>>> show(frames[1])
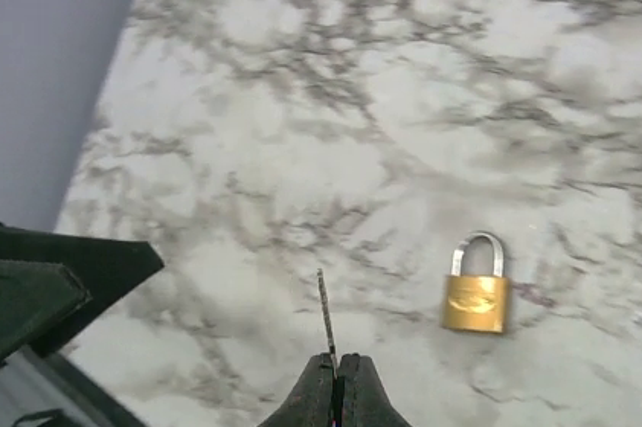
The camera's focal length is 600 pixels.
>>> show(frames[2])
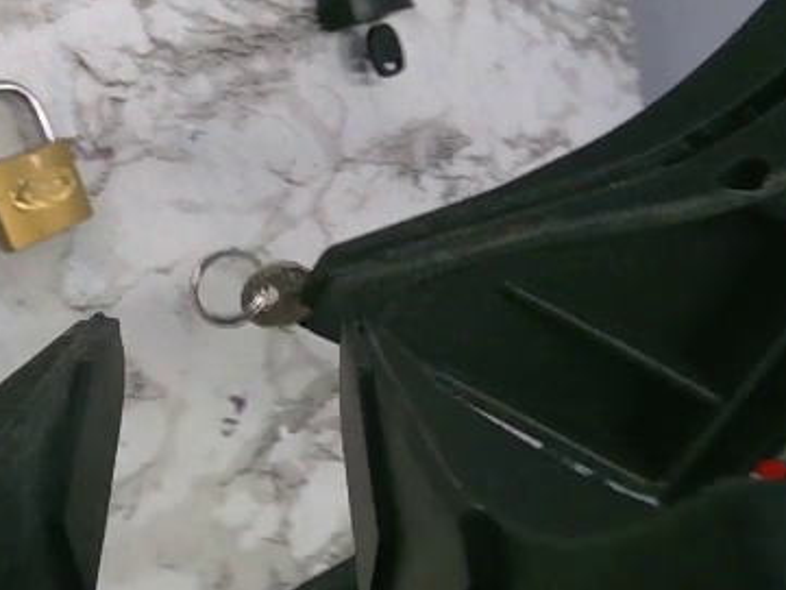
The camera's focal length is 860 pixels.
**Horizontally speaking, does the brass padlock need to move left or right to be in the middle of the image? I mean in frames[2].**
right

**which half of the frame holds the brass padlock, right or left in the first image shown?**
right

